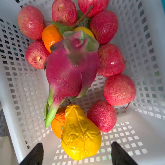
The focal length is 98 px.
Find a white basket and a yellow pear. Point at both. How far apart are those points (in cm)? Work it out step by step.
White basket: pixel (160, 143), depth ≈ 14.8 cm
Yellow pear: pixel (78, 132), depth ≈ 15.0 cm
Gap across the image ≈ 12.4 cm
Depth gap = 15.0 - 14.8 = 0.2 cm
Distance = √(gap across the image² + depth gap²) = √(12.4² + 0.2²) = 12.4 cm
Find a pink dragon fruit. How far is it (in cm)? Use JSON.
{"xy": [71, 72], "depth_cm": 13.9}
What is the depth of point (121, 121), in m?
0.225
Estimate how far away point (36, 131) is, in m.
0.211
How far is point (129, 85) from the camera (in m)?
0.172
